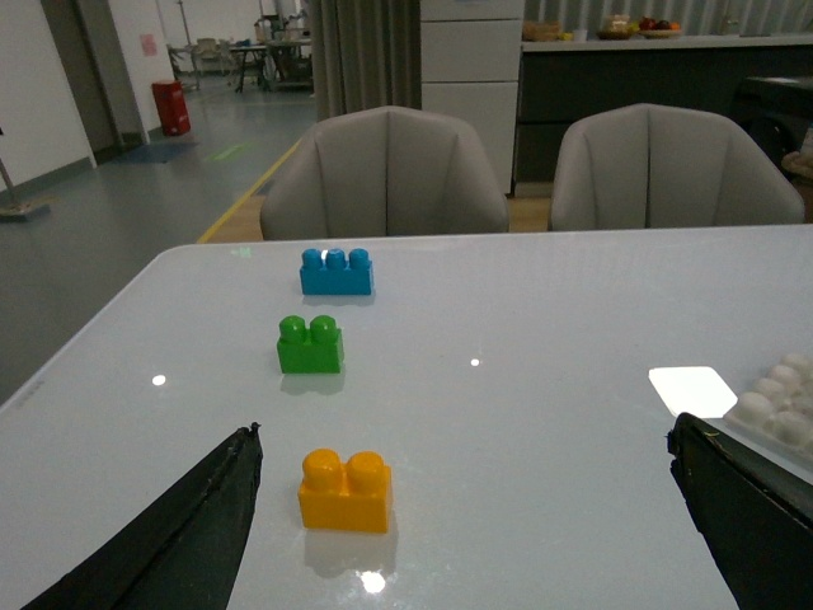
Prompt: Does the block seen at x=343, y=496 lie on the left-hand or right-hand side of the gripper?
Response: Left

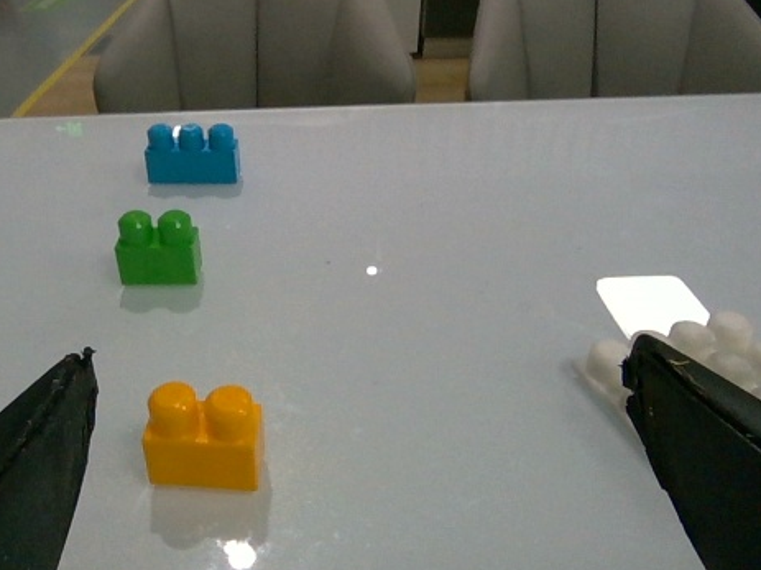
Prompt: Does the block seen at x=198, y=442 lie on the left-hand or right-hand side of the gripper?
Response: Left

